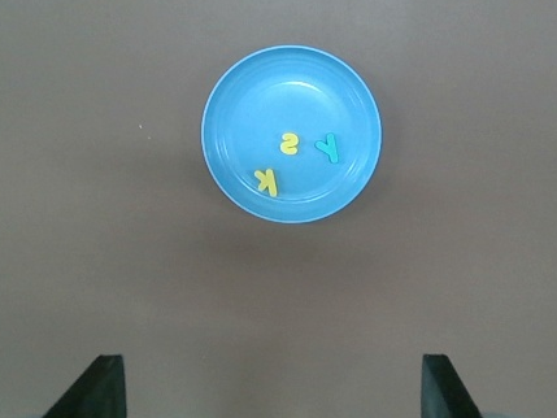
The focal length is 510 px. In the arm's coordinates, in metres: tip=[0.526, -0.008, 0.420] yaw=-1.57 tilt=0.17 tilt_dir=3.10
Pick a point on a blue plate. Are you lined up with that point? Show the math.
Blue plate: pixel (238, 92)
Going straight down, the gripper lands at: (299, 136)
Gap right in the picture ≈ -0.066 m
Gap up in the picture ≈ 0.051 m
Picture right, in the arm's axes = (cos(yaw), sin(yaw)) = (cos(-1.57), sin(-1.57)) = (0.001, -1.000)
Picture up, in the arm's axes = (-sin(yaw), cos(yaw)) = (1.000, 0.001)
Move = gap right × picture right + gap up × picture up = -0.066 × (0.001, -1.000) + 0.051 × (1.000, 0.001) = (0.051, 0.066) m
New position = tip + move = (0.526, -0.008) + (0.051, 0.066) = (0.577, 0.058) m
Distance to move = √(0.051² + 0.066²) = 0.083 m
Lined up (within 0.02 m)? 0.083 ≥ 0.02, so no
